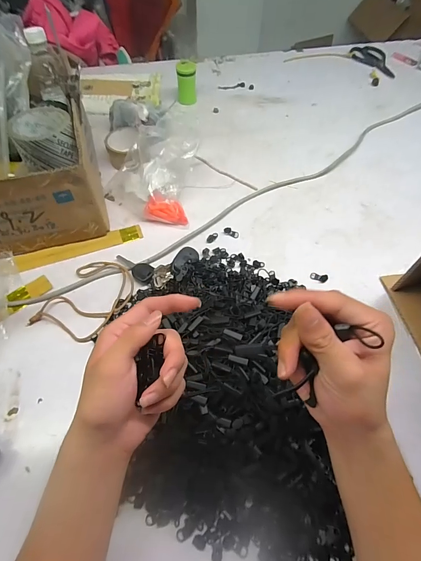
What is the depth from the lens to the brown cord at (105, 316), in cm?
48.7
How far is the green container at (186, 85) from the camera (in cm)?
76.8
